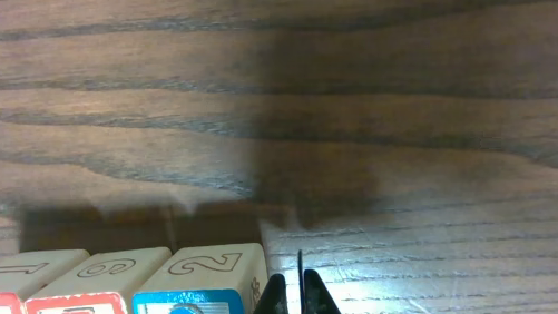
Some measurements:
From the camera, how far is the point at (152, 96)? About 11.5 cm
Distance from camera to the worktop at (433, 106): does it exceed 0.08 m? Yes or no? Yes
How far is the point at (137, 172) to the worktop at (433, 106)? About 9.4 cm
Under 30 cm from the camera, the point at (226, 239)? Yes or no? Yes
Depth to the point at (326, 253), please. About 11.4 cm
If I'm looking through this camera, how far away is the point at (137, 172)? About 11.9 cm
